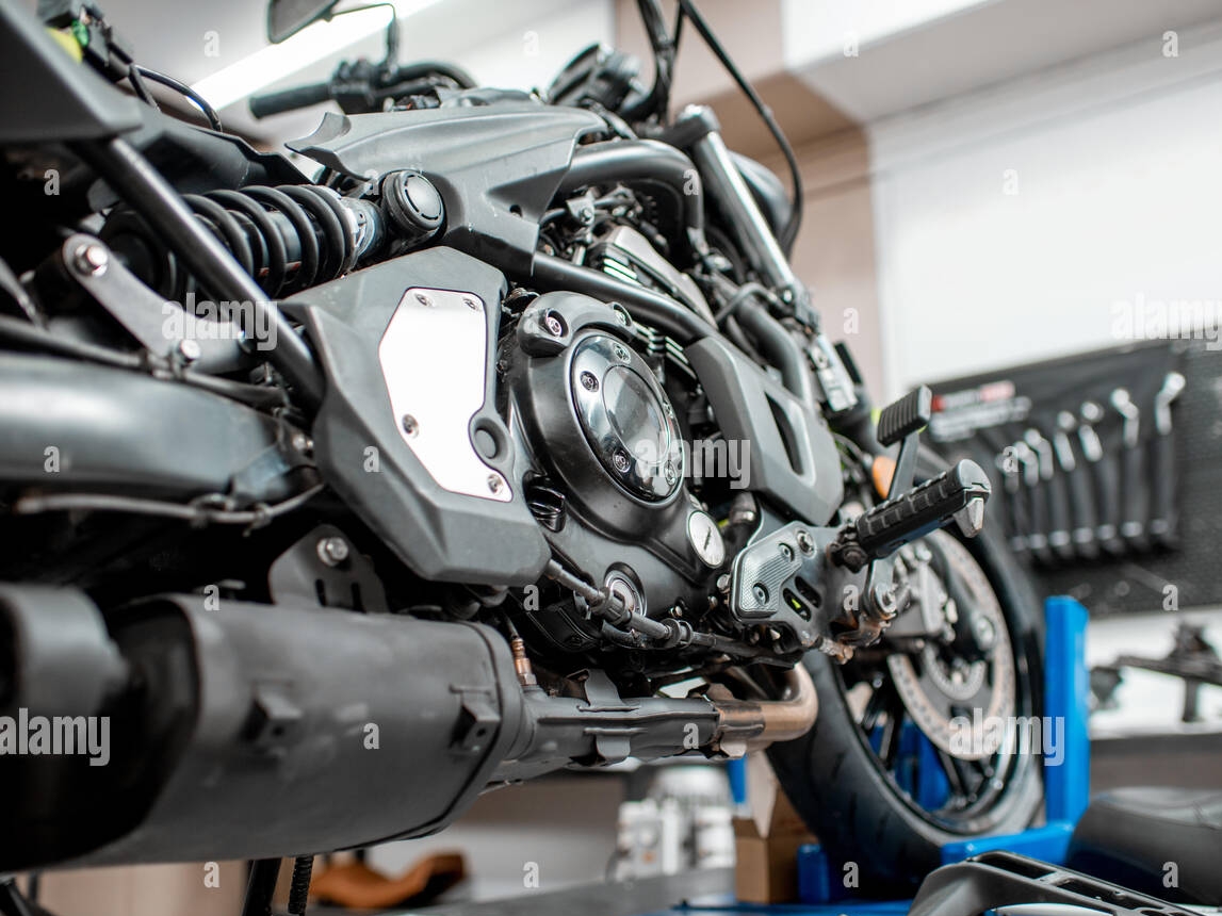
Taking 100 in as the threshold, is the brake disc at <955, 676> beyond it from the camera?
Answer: No
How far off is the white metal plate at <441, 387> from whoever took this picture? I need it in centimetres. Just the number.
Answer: 101.2
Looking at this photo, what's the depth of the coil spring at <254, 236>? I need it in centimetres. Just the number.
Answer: 99.2
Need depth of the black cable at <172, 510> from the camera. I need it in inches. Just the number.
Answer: 34.2
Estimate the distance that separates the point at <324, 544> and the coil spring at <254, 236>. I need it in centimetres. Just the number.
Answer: 22.9
